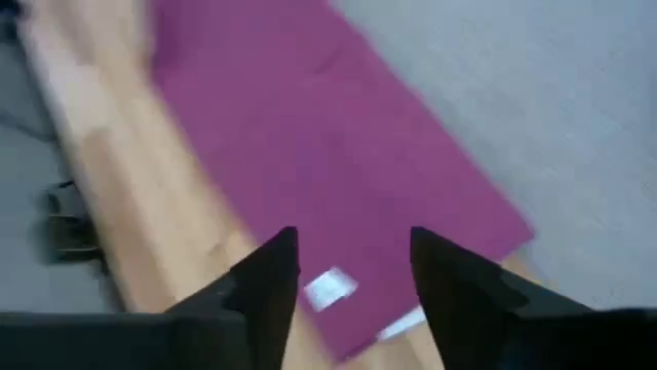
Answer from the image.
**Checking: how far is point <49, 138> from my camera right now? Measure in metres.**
0.400

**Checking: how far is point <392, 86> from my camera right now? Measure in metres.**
0.314

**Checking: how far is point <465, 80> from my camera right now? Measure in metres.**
0.300

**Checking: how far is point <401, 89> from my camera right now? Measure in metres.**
0.311

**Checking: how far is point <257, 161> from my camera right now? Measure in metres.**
0.330

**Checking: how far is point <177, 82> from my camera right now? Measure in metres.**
0.373

